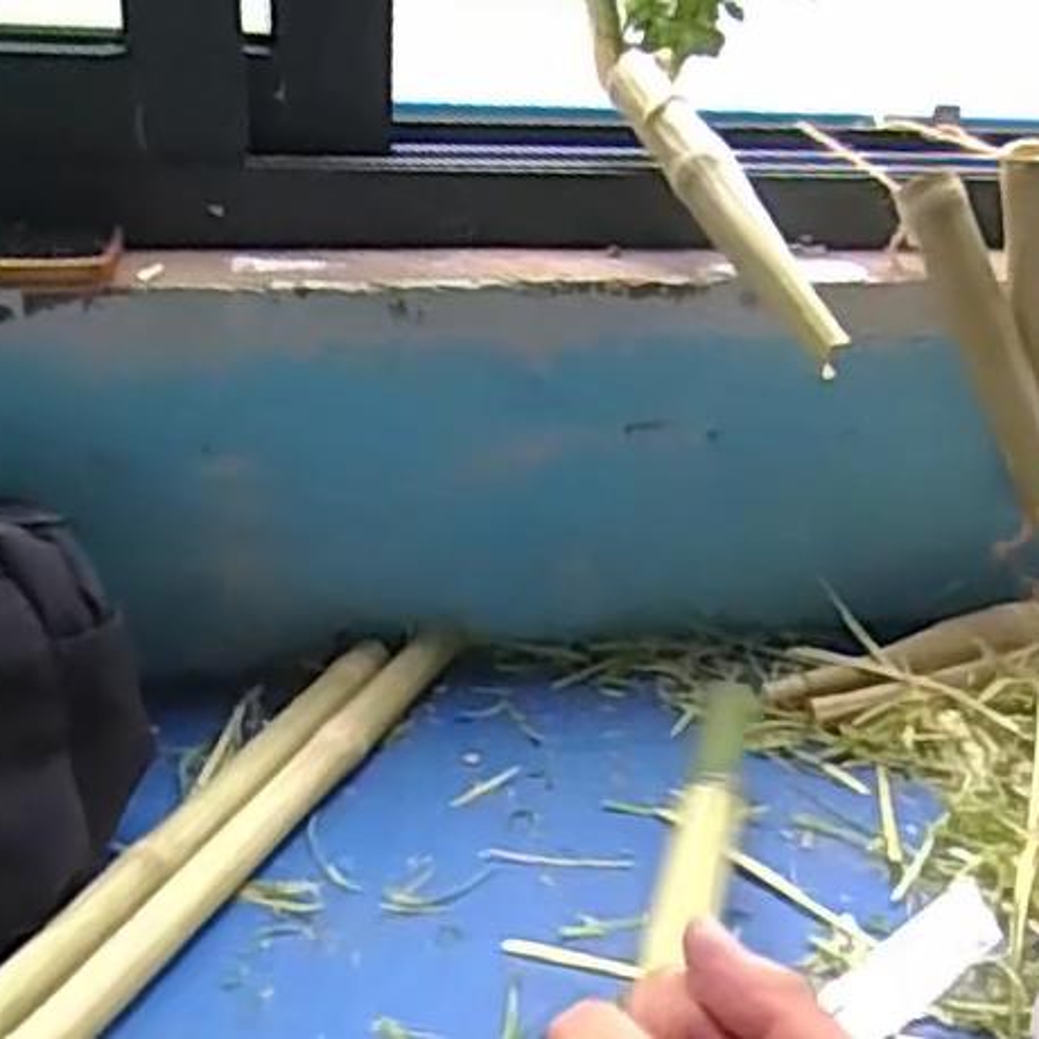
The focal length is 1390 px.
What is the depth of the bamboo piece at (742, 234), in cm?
62.7
